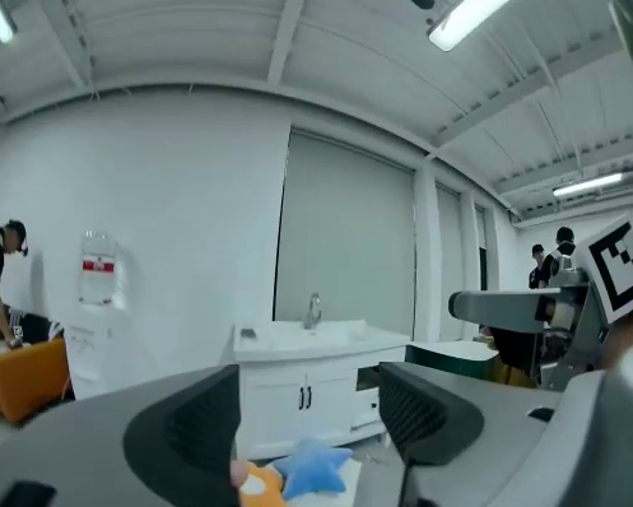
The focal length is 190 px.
<question>From where the camera sits, does point (260,306) lie nearer than point (395,139)?</question>
<answer>Yes</answer>
<question>From where the camera sits, does the wall at pixel (166,224) lie nearer than point (450,378)?</question>
<answer>No</answer>
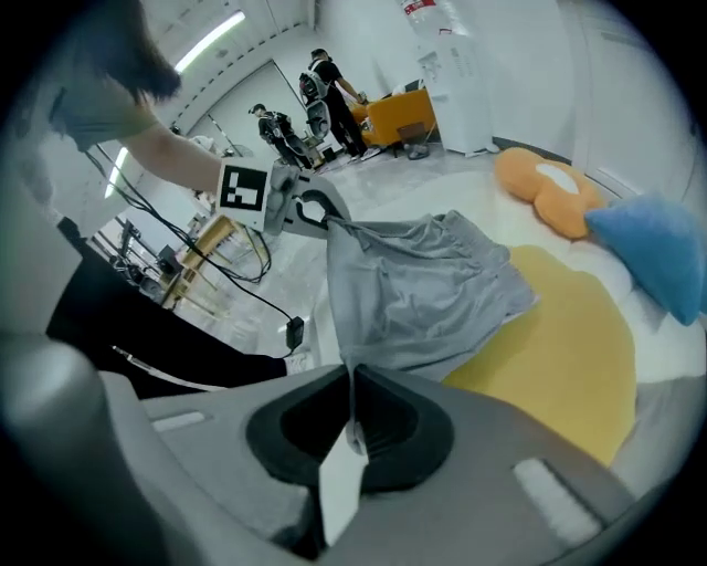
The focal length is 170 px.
<question>From where the camera sits, does point (298,263) lie nearer than point (209,305)?</question>
<answer>Yes</answer>
<question>From where the camera sits, does point (227,312) lie nearer than point (461,380)?</question>
<answer>No</answer>
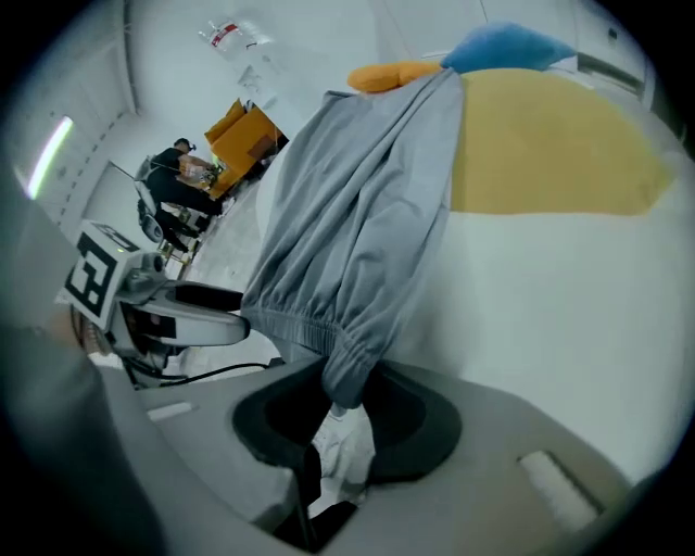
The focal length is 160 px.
<question>From where the camera sits, does point (232,178) lie nearer than point (212,223)?</question>
<answer>Yes</answer>
<question>From where the camera sits, does point (204,242) lie nearer than point (198,235)?</question>
<answer>Yes</answer>
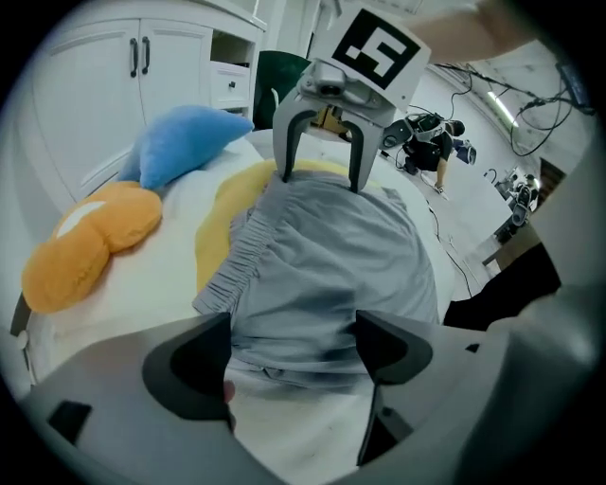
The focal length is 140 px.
<question>From where the camera sits, does point (190,265) lie nearer than the blue cushion at pixel (186,143)?</question>
<answer>Yes</answer>
<question>From where the camera sits, does point (339,299) lie nearer than point (310,191)?</question>
<answer>Yes</answer>
